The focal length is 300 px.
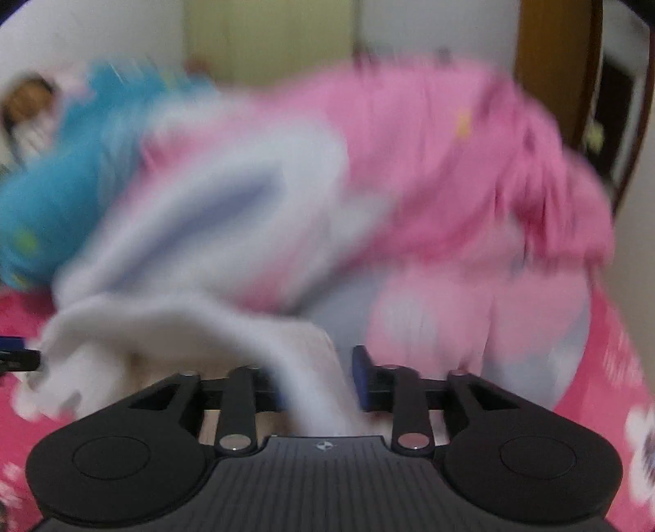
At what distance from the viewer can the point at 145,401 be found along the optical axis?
6.7cm

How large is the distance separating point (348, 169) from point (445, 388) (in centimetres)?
24.1

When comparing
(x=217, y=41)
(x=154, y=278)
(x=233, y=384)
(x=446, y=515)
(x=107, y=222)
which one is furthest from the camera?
(x=217, y=41)

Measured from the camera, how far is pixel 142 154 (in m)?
0.38

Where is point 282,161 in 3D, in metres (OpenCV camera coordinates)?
(-0.042, -0.113, 0.279)

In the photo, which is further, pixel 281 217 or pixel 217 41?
pixel 217 41

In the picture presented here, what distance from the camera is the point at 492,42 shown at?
1.29m

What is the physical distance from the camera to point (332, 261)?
0.936ft

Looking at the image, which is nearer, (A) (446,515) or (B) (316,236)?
(A) (446,515)

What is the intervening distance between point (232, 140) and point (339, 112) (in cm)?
12.2

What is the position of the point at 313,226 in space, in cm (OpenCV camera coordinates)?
(-1.1, -4.5, 27.1)

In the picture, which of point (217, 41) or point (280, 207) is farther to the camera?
point (217, 41)

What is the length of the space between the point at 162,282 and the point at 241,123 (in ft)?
0.67

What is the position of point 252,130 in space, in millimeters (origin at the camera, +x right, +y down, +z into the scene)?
(-81, -160, 298)

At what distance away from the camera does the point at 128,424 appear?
5.2 cm

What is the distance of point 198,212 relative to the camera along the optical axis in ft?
0.88

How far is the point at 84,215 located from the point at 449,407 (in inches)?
21.14

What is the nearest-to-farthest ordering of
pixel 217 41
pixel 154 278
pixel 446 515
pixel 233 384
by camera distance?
1. pixel 446 515
2. pixel 233 384
3. pixel 154 278
4. pixel 217 41

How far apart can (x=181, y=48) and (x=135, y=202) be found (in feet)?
6.10

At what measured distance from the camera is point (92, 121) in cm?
35.0

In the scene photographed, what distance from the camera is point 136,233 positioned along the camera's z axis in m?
0.26

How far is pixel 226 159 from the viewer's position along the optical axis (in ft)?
0.93

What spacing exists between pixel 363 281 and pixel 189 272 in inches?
6.78
